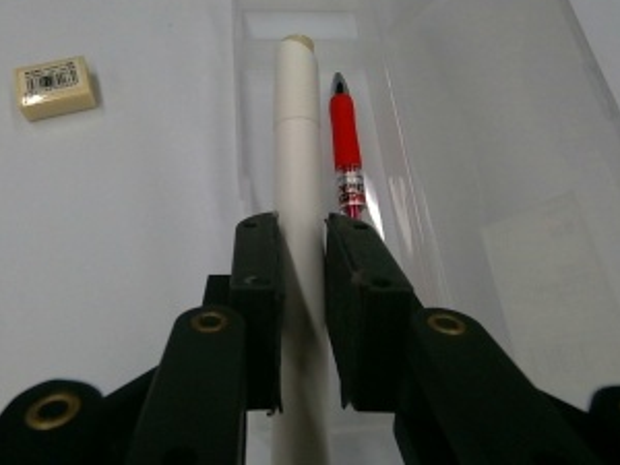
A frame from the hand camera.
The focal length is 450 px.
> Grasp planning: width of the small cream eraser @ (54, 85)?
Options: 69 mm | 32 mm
32 mm
